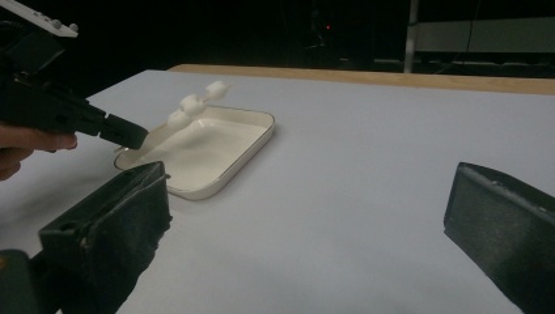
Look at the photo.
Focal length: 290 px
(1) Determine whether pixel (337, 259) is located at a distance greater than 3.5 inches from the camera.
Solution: yes
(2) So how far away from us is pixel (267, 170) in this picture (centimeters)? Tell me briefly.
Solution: Pixel (267, 170) appears at a camera distance of 28.8 centimeters.
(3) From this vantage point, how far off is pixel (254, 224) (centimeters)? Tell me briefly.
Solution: The camera sees pixel (254, 224) at a depth of 23.3 centimeters.
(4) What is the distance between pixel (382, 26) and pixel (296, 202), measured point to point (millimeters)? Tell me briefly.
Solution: The 3D distance between pixel (382, 26) and pixel (296, 202) comes to 1666 millimeters.
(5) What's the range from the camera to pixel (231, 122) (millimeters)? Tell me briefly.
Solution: The distance between the lens and pixel (231, 122) is 382 millimeters.
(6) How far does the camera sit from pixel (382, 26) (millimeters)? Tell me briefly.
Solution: In camera coordinates, pixel (382, 26) has a depth of 1601 millimeters.
